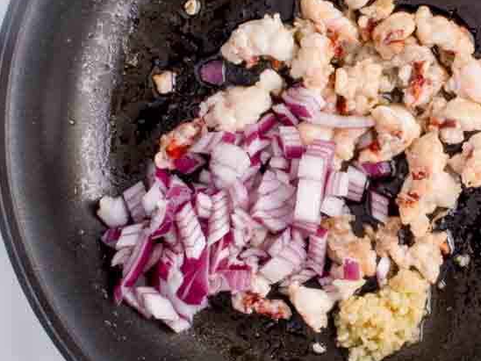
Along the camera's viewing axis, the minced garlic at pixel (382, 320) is 66.3cm out.
